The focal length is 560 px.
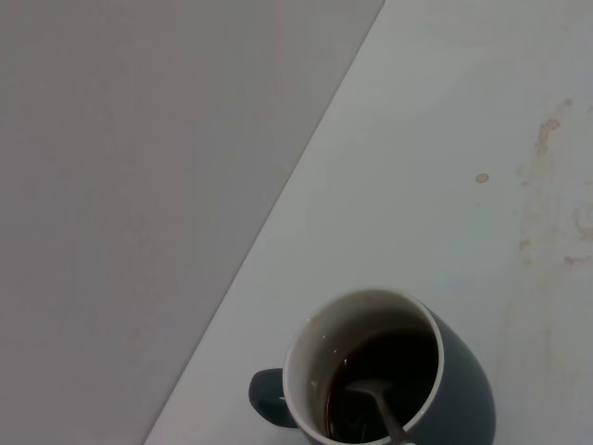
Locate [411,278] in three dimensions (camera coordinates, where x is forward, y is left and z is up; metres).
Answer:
(0.388, -0.083, -0.037)

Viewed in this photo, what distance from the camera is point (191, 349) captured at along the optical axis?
0.443 m

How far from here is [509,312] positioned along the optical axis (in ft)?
1.124

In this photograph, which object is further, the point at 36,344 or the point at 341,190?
the point at 341,190

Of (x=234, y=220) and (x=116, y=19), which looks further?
(x=234, y=220)

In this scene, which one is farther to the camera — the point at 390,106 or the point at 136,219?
the point at 390,106

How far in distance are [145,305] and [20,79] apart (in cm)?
17.1

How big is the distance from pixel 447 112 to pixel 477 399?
0.252m

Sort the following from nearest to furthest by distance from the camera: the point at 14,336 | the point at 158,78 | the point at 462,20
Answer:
the point at 14,336 → the point at 158,78 → the point at 462,20

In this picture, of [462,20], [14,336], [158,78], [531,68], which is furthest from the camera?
[462,20]

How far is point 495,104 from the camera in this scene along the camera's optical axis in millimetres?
444

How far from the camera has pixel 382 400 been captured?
305 millimetres

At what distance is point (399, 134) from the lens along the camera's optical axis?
475mm

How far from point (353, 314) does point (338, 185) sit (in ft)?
0.594

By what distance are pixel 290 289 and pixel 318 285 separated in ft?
0.078

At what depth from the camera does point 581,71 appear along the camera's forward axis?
423mm

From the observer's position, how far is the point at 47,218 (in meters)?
0.333

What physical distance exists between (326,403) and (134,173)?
0.193 metres

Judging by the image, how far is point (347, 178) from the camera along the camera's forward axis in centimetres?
47.4

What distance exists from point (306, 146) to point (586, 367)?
30.2cm

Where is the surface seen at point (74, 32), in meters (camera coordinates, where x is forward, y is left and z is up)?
(0.329, 0.124, 0.111)

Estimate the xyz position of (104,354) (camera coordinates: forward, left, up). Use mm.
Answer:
(381, 125, -87)

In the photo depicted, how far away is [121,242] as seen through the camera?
378mm
